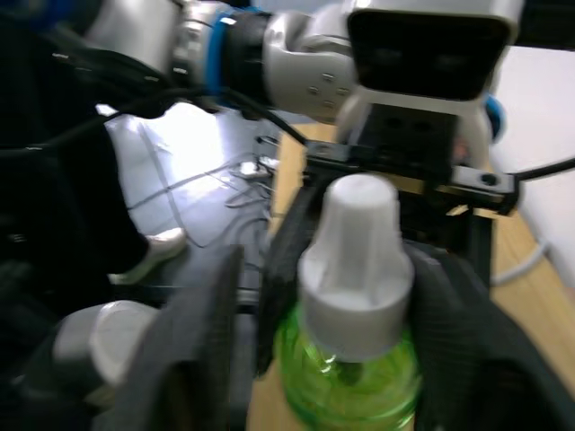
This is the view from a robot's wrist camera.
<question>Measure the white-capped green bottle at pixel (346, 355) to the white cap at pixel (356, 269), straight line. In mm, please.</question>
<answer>23 millimeters</answer>
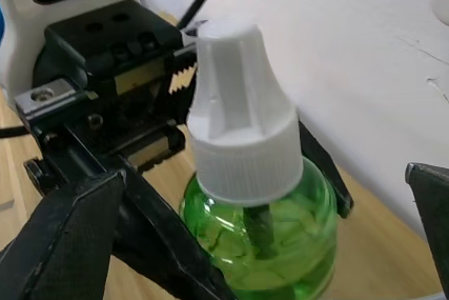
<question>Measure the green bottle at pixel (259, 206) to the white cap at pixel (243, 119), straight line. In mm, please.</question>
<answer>25 millimeters</answer>
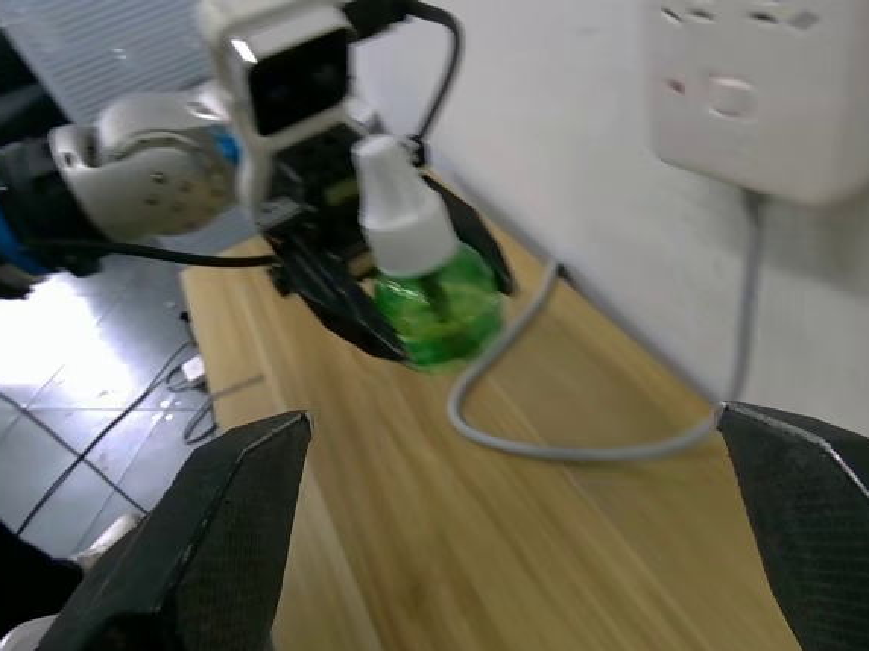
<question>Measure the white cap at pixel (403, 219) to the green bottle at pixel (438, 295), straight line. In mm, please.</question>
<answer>30 millimeters</answer>
